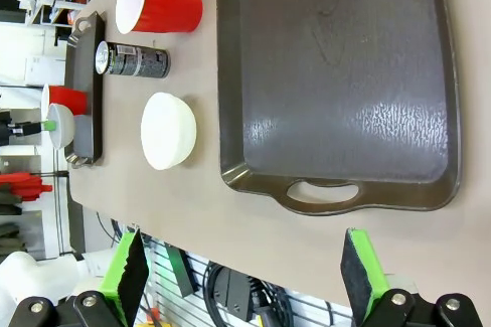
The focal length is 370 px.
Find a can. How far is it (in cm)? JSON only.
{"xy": [117, 59], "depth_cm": 53.2}
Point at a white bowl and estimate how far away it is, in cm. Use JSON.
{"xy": [168, 125], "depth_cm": 52.1}
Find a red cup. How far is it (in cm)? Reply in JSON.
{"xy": [152, 4], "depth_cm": 45.9}
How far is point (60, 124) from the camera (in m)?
0.803
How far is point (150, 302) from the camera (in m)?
0.952
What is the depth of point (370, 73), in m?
0.320
